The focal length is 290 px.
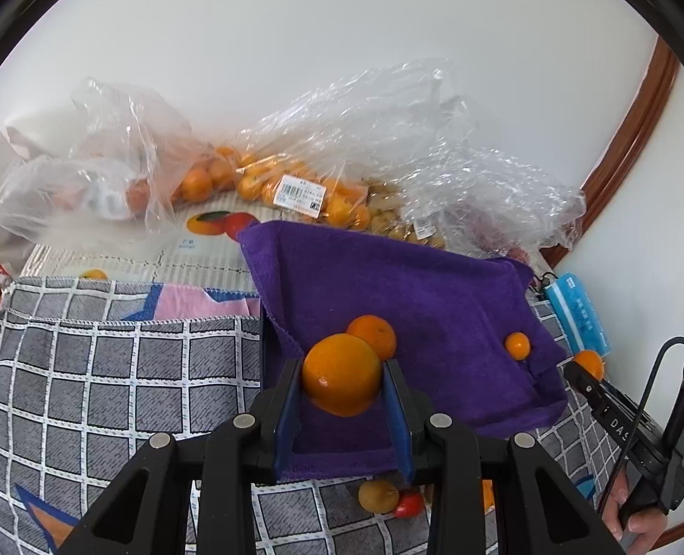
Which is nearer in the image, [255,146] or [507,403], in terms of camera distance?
[507,403]

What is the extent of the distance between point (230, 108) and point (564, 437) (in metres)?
0.596

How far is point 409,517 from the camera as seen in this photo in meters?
0.142

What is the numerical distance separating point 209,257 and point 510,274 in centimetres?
37.1

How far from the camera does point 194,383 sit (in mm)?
170

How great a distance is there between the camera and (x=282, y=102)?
0.315 metres

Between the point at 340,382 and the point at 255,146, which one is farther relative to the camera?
the point at 255,146

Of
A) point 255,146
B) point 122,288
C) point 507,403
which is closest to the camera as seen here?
point 122,288

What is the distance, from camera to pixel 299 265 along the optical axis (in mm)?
259

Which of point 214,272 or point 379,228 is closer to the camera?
point 214,272

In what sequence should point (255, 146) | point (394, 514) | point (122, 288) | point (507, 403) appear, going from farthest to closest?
point (255, 146) > point (507, 403) > point (122, 288) > point (394, 514)

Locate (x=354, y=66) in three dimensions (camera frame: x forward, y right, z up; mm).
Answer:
(291, 16, 272)

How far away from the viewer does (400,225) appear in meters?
0.334

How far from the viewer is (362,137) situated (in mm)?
309

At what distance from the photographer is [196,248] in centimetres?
24.8

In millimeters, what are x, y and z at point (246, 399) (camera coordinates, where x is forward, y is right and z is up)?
(180, -68, -86)

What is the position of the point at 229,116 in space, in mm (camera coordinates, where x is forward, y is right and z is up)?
(312, -146, 215)

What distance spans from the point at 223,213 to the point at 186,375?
0.185 m

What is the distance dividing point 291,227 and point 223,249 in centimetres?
7.1

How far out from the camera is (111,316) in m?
0.176

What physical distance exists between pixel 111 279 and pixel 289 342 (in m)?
0.175

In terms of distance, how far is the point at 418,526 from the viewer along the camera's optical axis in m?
0.146

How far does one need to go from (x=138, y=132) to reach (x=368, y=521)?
0.314 m
